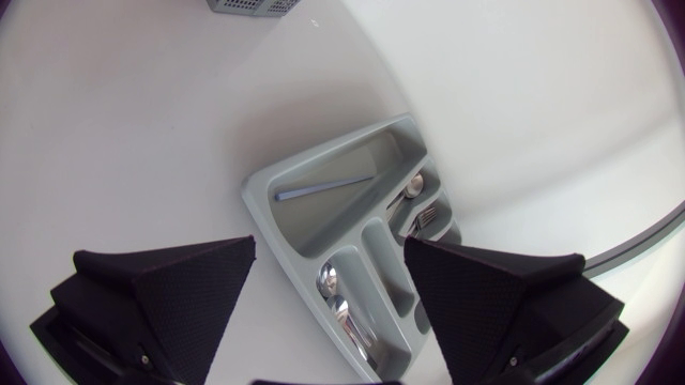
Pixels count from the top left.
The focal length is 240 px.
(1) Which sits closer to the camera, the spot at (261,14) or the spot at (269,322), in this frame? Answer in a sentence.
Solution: That would be the spot at (269,322).
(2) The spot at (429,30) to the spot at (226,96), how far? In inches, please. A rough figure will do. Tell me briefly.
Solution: About 23 in.
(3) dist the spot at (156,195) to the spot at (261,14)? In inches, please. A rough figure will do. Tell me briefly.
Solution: Approximately 12 in.
